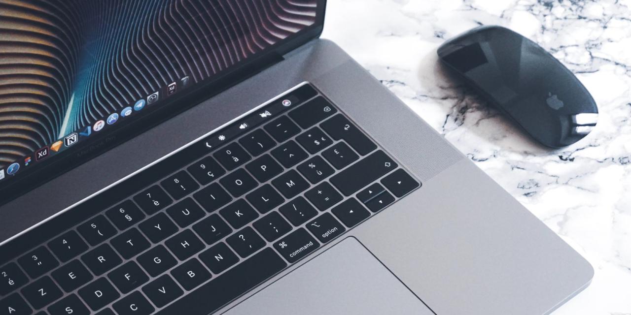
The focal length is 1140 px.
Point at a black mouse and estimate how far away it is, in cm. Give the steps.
Location: (522, 83)
Opposite edges: (454, 37), (590, 130)
Apparent size = sqrt((590 - 454)^2 + (130 - 37)^2) = 165 px
Physical size ≈ 10.6 cm
Depth = focal length * physical size / apparent size = 1140 * 10.6 / 165 = 73.2 cm
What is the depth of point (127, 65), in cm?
65.1
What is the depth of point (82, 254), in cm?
64.1
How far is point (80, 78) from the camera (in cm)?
63.1
